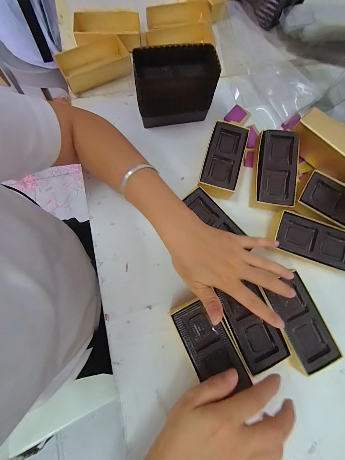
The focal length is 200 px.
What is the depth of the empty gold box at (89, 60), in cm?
35.5
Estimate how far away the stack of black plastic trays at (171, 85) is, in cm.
31.4
